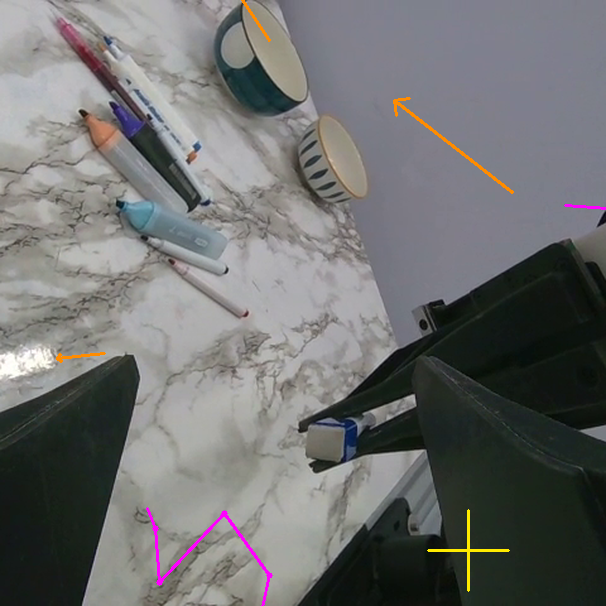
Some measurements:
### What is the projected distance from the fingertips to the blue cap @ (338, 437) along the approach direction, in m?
0.008

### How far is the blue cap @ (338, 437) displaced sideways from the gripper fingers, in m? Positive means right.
+0.023

